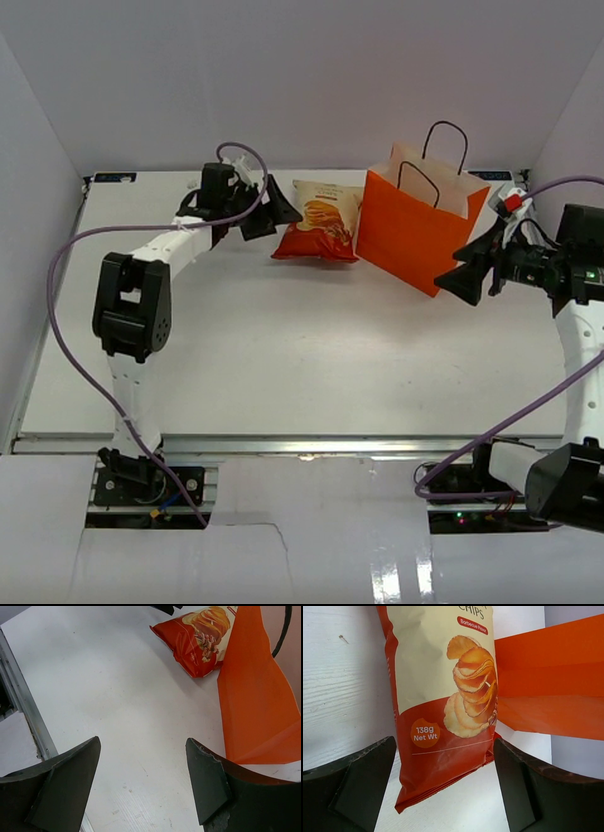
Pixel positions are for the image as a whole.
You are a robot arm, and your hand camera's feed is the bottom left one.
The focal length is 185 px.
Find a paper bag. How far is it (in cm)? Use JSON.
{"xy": [254, 700], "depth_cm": 22.3}
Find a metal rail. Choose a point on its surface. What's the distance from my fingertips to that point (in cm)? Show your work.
Where the fingertips would meet: pixel (142, 742), depth ≈ 14.9 cm
Metal rail: pixel (23, 710), depth ≈ 52.4 cm
Forward = object depth − fingertip depth = 52.4 − 14.9 = 37.5 cm
Right of the fingertips ≈ -35.9 cm
Down from the fingertips ≈ -5.0 cm
Total distance = √(forward² + right² + down²) = √(37.5² + (-35.9)² + (-5.0)²) = 52.2 cm
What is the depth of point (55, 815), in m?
0.082
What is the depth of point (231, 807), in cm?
7.0
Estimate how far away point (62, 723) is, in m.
0.485
